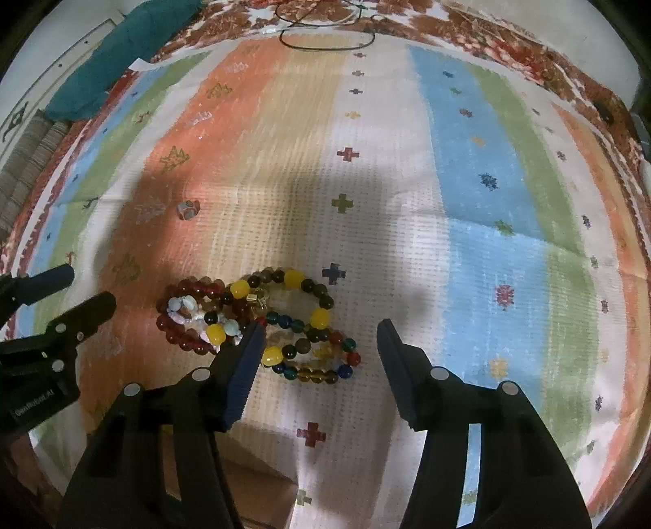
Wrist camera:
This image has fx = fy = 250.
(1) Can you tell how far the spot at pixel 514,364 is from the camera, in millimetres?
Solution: ~145 millimetres.
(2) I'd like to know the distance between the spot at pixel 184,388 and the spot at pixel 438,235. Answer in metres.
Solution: ~0.187 metres.
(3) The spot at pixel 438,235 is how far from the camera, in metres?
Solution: ~0.179 metres.
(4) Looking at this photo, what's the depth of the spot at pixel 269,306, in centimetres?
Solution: ~17.1 centimetres.
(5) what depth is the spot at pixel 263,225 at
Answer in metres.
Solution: ~0.191 metres.
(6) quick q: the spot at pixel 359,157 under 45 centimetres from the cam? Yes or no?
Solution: Yes.
